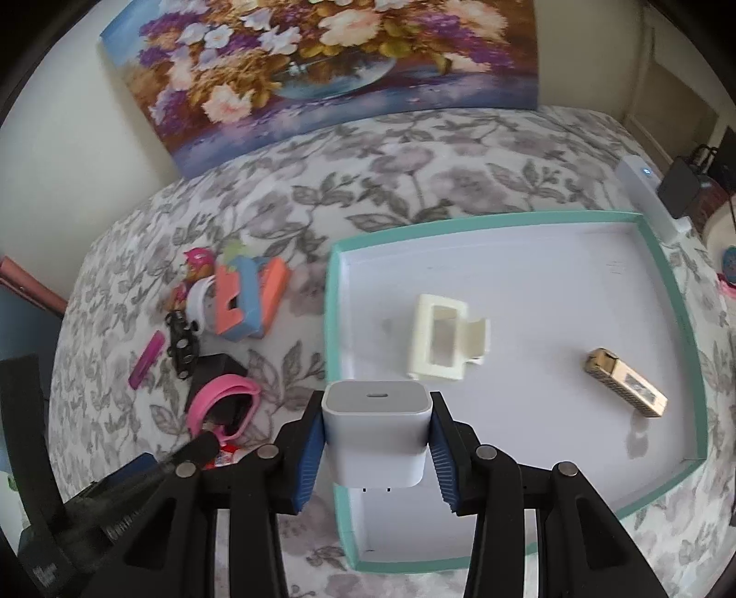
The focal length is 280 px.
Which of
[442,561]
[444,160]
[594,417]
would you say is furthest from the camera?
[444,160]

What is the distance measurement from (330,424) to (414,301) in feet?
0.43

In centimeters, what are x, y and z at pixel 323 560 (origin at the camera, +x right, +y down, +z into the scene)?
(-3.7, 17.6, 15.4)

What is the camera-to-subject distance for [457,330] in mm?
169

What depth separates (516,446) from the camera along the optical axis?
0.514ft

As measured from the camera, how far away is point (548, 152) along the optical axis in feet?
0.78

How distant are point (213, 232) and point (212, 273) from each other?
76mm

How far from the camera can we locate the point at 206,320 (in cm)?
20.8

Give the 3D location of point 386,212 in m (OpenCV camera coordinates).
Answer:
(0.013, -0.103, 0.247)

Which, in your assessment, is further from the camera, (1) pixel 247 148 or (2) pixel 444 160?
(1) pixel 247 148

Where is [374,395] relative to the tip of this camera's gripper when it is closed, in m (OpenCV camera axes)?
(0.000, -0.009, -0.023)

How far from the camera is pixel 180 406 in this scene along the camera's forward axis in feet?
0.73

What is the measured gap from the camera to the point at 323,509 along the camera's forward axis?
17.0cm

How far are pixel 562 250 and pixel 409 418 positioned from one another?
0.20m

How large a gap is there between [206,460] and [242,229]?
245mm

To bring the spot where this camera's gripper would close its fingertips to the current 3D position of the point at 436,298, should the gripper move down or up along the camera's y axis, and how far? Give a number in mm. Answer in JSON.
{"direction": "up", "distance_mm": 52}

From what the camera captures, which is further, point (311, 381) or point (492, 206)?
point (492, 206)

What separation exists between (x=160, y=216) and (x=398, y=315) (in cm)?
46.5

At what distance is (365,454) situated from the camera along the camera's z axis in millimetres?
102

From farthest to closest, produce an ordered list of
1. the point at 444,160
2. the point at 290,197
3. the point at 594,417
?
the point at 290,197 → the point at 444,160 → the point at 594,417

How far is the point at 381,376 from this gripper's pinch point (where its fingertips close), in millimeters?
65

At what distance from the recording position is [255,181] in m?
0.32

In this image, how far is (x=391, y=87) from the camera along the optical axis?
277 millimetres

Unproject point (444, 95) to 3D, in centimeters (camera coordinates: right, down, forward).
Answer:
(9.7, -30.9, 28.1)

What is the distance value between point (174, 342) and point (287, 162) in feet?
0.86

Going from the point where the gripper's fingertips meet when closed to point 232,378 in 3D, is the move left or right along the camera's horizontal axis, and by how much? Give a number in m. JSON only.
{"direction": "left", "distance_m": 0.103}
